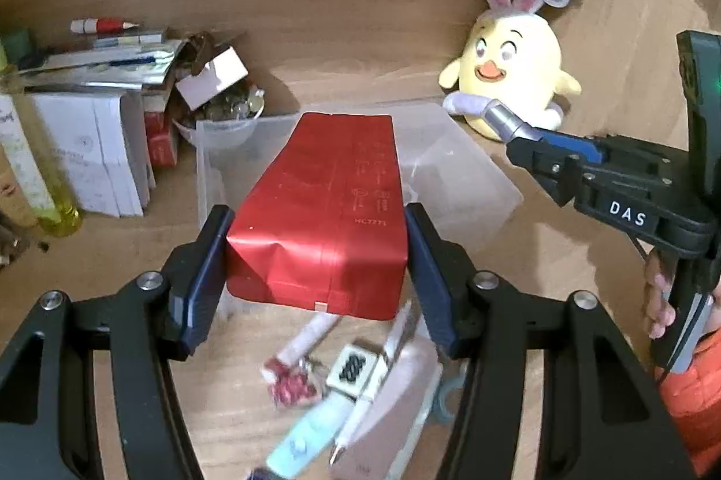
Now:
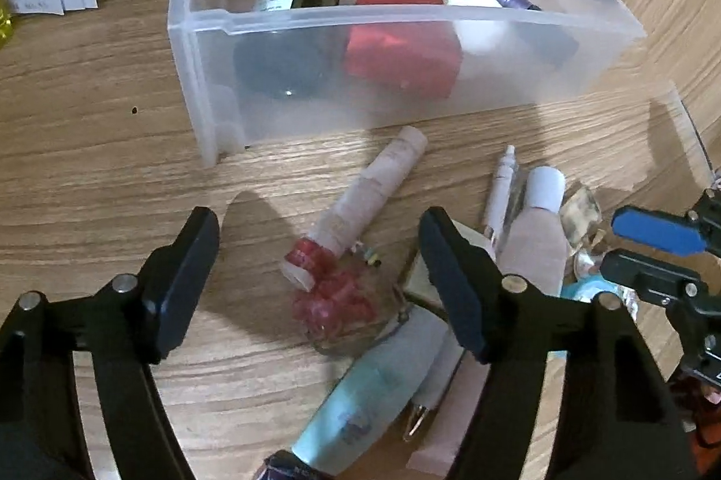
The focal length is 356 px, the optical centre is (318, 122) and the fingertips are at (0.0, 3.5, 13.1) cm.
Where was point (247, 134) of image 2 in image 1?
[243, 306]
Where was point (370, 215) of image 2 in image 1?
[310, 344]
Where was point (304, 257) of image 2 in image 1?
[272, 366]
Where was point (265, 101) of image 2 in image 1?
[254, 294]
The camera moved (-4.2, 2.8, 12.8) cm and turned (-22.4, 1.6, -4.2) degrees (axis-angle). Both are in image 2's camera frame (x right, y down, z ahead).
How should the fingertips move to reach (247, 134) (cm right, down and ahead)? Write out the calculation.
Same point in image 1: (243, 306)
Lens distortion: too large to triangulate
Estimated depth ≈ 13.9 cm
Right of the camera = (x - centre x) * depth / focal length = (247 - 318) * 13.9 / 356 = -2.8 cm
Down from the camera = (y - centre y) * depth / focal length = (134 - 122) * 13.9 / 356 = 0.5 cm
Offset = (right, down, depth) - fingertips = (-2.8, 0.5, 13.9) - (0.0, 3.5, 13.1) = (-2.8, -3.0, 0.8) cm
Is that point where the fingertips would close? no
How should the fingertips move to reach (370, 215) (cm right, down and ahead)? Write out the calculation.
Same point in image 1: (310, 344)
Lens distortion: too large to triangulate
Estimated depth ≈ 13.5 cm
Right of the camera ≈ 2.0 cm
Down from the camera ≈ 3.7 cm
Offset = (right, down, depth) - fingertips = (2.0, 3.7, 13.5) - (0.0, 3.5, 13.1) = (2.0, 0.2, 0.4) cm
Is that point where the fingertips would close? maybe
